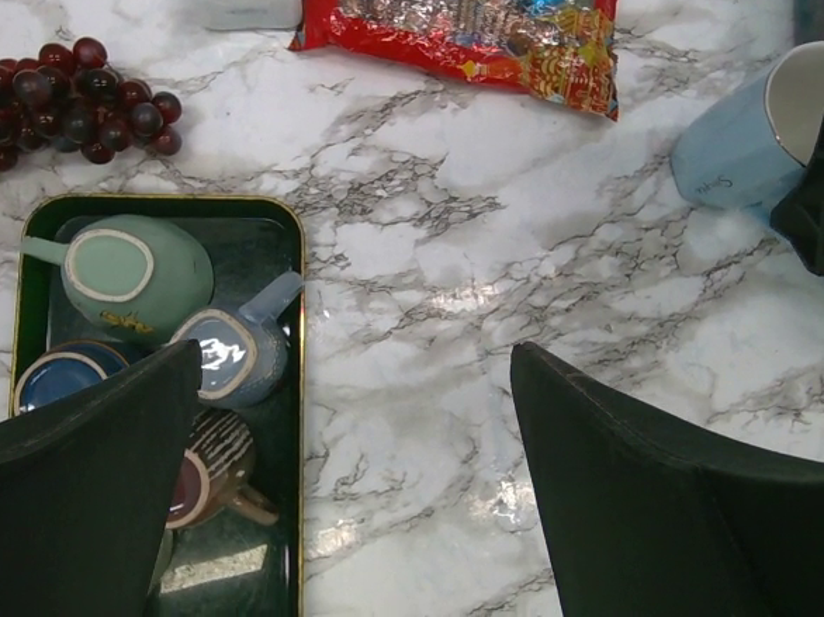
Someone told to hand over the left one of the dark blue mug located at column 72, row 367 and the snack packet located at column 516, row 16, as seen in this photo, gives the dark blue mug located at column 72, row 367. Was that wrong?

no

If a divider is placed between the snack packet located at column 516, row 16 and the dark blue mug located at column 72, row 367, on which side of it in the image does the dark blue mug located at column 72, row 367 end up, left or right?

left

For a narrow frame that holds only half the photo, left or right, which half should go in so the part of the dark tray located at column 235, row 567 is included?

left

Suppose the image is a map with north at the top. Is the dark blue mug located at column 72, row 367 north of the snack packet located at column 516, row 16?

no

